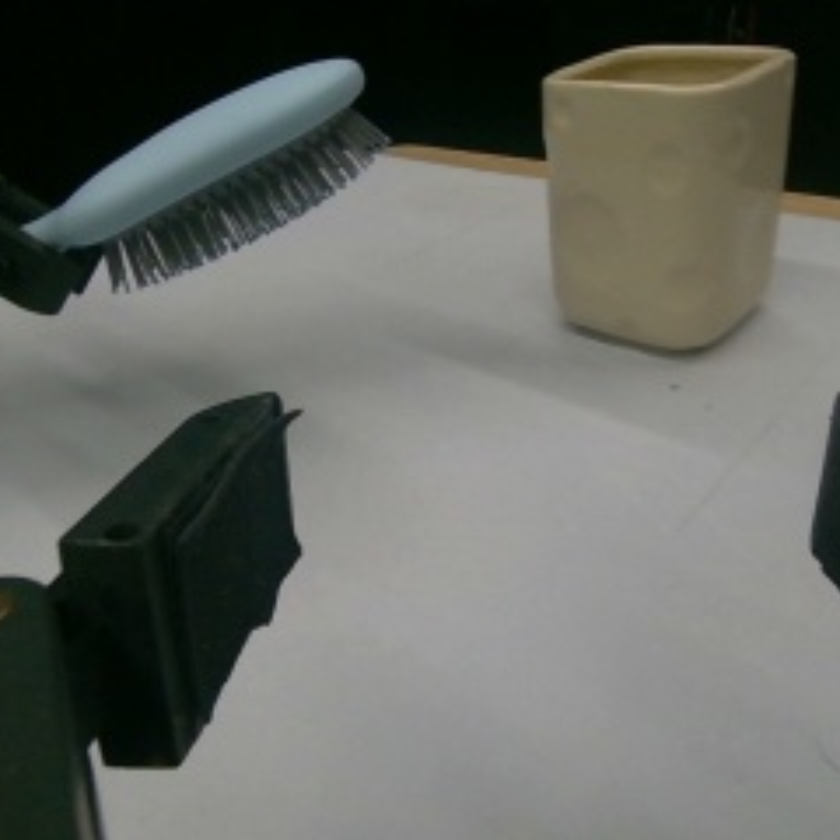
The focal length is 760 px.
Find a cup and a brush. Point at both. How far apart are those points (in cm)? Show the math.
Cup: at (666, 113), depth ≈ 26.4 cm
Brush: at (264, 152), depth ≈ 25.3 cm
Offset in the image plane ≈ 13.8 cm
Depth offset = 26.4 − 25.3 = 1.1 cm
Total distance = √(offset in the image plane² + depth offset²) = √(13.8² + 1.1²) = 13.8 cm
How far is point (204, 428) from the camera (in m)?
0.091
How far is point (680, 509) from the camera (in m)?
0.239
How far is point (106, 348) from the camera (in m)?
0.373
